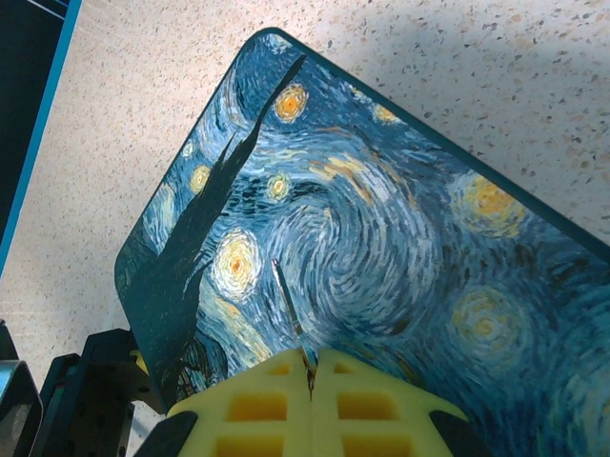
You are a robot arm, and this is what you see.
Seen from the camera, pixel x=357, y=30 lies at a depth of 20.2 centimetres.
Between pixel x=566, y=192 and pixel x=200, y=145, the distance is 13.4 centimetres.
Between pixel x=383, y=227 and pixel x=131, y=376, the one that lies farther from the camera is pixel x=131, y=376.
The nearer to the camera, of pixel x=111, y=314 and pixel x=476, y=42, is pixel x=476, y=42.
